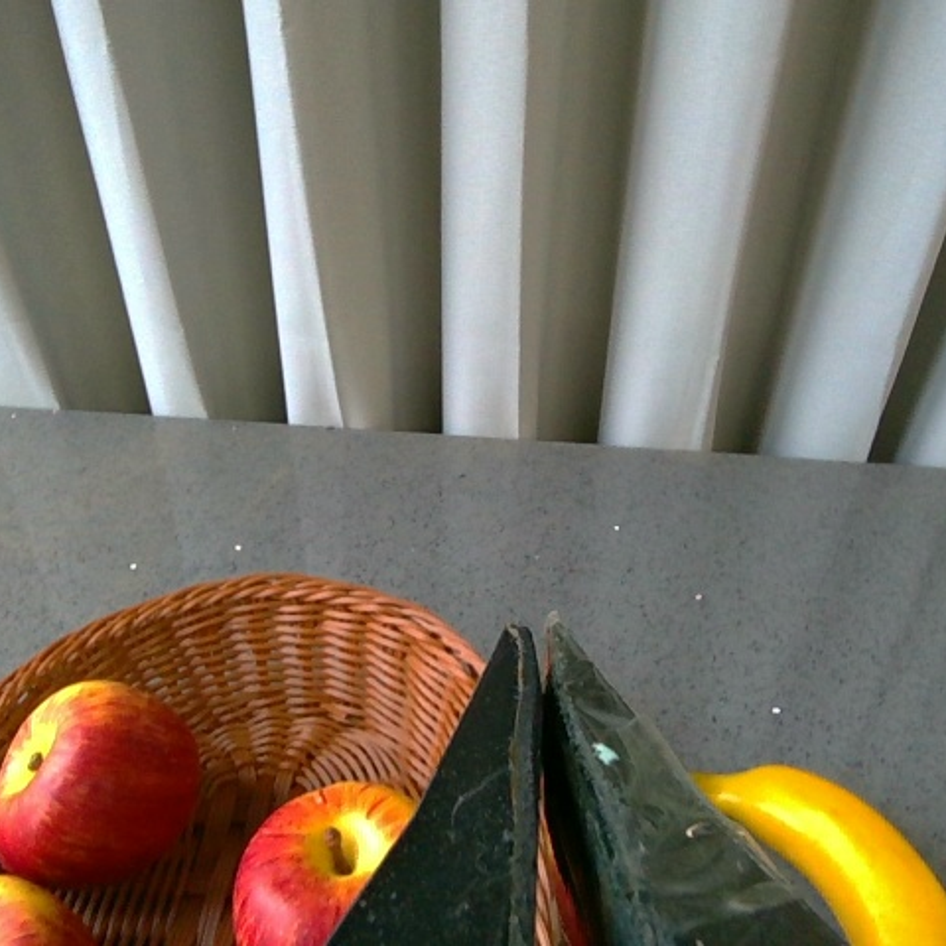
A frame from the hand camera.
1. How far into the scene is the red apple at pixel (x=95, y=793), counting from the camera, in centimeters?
approximately 27.8 centimeters
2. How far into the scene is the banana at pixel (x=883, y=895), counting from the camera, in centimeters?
approximately 29.6 centimeters
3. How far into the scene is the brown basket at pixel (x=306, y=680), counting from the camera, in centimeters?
approximately 39.1 centimeters
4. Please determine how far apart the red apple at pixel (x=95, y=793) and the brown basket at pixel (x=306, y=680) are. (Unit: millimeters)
approximately 126 millimeters
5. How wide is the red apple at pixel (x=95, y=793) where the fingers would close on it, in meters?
approximately 0.075 meters
